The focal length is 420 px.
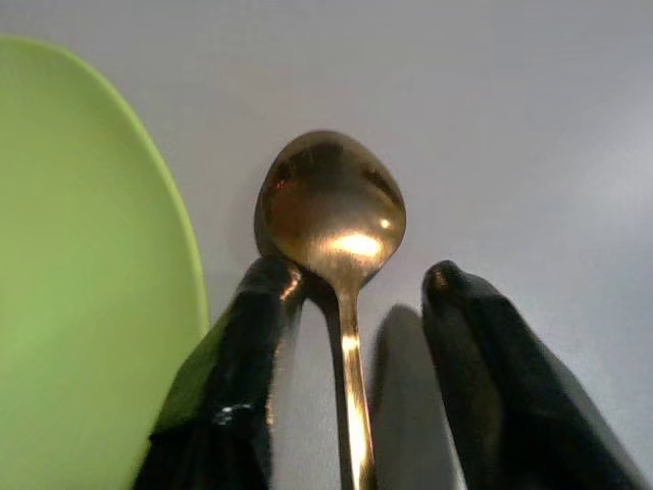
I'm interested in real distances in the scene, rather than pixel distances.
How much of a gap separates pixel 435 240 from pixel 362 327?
34 millimetres

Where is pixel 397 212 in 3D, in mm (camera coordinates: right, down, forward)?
(18, -8, 112)

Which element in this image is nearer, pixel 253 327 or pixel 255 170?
pixel 253 327

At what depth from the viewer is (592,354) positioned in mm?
110

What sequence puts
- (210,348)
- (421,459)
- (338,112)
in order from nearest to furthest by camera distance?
(210,348) < (421,459) < (338,112)

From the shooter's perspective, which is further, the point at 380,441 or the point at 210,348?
the point at 380,441

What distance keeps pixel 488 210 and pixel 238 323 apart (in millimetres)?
87

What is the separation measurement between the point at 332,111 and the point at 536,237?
0.250 ft

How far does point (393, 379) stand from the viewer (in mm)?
106

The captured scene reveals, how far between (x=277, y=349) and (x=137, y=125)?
79 mm

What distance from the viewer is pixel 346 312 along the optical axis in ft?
0.333

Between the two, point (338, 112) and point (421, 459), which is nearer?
point (421, 459)

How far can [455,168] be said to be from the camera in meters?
0.132

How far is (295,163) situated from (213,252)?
0.033 m

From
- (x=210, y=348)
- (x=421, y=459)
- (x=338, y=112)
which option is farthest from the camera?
(x=338, y=112)

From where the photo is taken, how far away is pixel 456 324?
7.8 cm

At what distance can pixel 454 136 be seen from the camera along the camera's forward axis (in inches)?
5.40

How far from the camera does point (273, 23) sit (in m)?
0.156

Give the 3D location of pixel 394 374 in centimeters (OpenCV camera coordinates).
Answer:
(1.6, 3.3, 10.7)

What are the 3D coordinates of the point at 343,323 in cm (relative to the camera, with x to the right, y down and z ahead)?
(0.3, 1.9, 10.1)

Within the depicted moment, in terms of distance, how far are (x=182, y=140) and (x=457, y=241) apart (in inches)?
3.51

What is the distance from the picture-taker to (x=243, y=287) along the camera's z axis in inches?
3.23

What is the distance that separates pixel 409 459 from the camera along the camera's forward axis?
0.315 ft
